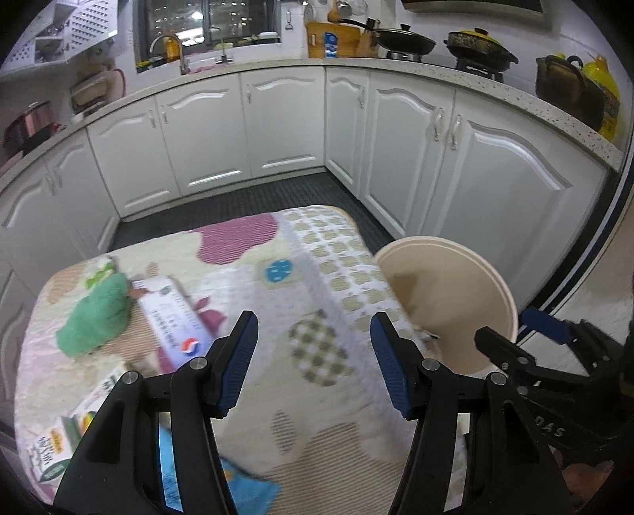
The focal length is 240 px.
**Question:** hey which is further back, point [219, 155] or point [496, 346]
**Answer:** point [219, 155]

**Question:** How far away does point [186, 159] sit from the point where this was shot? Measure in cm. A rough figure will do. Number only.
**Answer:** 116

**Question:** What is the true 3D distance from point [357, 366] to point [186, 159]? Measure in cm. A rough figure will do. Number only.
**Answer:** 138

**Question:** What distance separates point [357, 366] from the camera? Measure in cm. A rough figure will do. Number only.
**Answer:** 19

